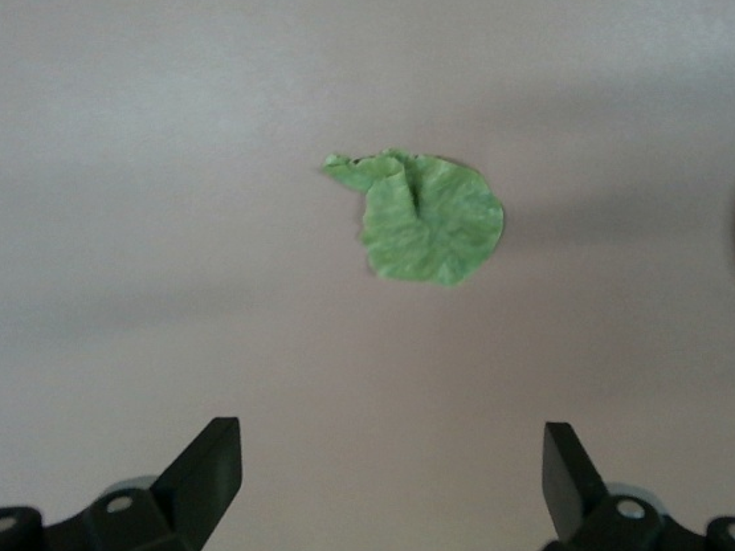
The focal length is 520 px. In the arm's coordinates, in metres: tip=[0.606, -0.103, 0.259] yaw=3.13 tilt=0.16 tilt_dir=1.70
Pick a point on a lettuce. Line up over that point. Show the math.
Lettuce: pixel (433, 224)
Where the gripper would land: (404, 249)
Error right in the image ≈ 0.024 m
Error up in the image ≈ 0.020 m
Image right, in the arm's axes = (cos(yaw), sin(yaw)) = (cos(3.13), sin(3.13)) = (-1.000, 0.012)
Image up, in the arm's axes = (-sin(yaw), cos(yaw)) = (-0.012, -1.000)
Move = error right × image right + error up × image up = 0.024 × (-1.000, 0.012) + 0.020 × (-0.012, -1.000) = (-0.024, -0.020) m
Target = tip + move = (0.606, -0.103) + (-0.024, -0.020) = (0.582, -0.123) m
Length of the move = √((-0.024)² + (-0.020)²) = 0.031 m
Lined up before the move (within 0.02 m)? 0.031 ≥ 0.02, so no
